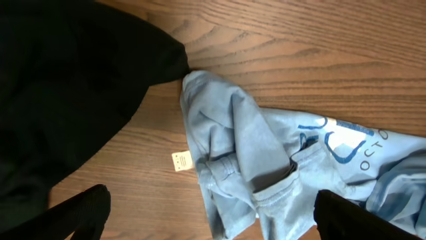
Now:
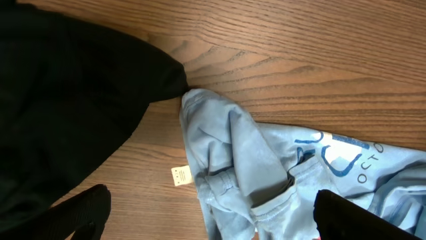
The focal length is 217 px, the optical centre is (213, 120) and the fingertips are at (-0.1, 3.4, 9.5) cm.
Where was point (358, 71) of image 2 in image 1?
[365, 55]
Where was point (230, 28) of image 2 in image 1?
[233, 7]
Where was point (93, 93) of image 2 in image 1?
[91, 75]
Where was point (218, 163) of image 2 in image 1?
[220, 149]
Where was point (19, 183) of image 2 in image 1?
[17, 165]
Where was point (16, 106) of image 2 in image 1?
[10, 87]
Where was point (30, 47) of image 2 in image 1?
[24, 23]
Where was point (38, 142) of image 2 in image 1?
[35, 125]
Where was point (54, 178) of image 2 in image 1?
[53, 162]
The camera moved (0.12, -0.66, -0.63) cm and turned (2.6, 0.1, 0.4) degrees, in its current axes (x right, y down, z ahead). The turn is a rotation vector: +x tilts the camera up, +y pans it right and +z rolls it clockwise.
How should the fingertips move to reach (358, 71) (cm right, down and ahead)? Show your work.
Same point in image 1: (365, 55)
Lens distortion: small
With the camera's turn undone = (365, 55) rotated by (-2.6, -0.1, -0.4) degrees = (362, 65)
Shift in y = 65 − 71 = -6 px, too small to triangulate
Depth ≈ 25.8 cm
Right of the camera ≈ 17.4 cm
Down from the camera ≈ -5.9 cm
Offset = (right, down, depth) − fingertips = (17.4, -5.9, 25.8) − (-0.1, 3.4, 9.5) = (17.5, -9.3, 16.3) cm
Between the fingers? no
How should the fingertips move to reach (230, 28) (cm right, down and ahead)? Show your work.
Same point in image 1: (233, 7)
Lens distortion: small
With the camera's turn undone = (233, 7) rotated by (-2.6, -0.1, -0.4) degrees = (231, 19)
Shift in y = 19 − 28 = -9 px, too small to triangulate
Depth ≈ 22.5 cm
Right of the camera = (x − centre x) × depth / focal length = (230 − 213) × 22.5 / 217 = 1.8 cm
Down from the camera = (y − centre y) × depth / focal length = (28 − 120) × 22.5 / 217 = -9.5 cm
Offset = (right, down, depth) − fingertips = (1.8, -9.5, 22.5) − (-0.1, 3.4, 9.5) = (1.9, -12.9, 13.0) cm
Between the fingers? no
